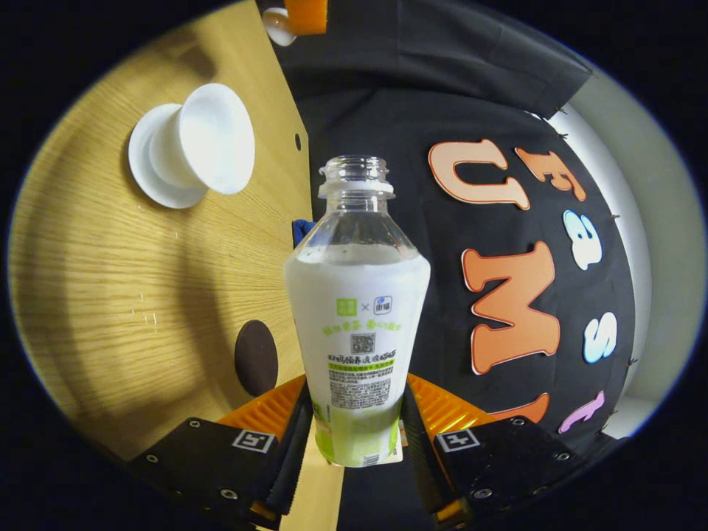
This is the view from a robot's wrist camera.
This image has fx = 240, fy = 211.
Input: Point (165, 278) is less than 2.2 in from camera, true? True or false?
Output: false
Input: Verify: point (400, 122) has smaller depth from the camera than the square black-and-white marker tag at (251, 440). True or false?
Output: false
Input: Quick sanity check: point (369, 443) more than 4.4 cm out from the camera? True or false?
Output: true
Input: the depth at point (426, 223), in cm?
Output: 58.9 cm
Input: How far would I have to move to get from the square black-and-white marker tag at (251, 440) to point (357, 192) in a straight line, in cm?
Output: 11.4 cm
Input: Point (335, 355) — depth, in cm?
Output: 8.3 cm
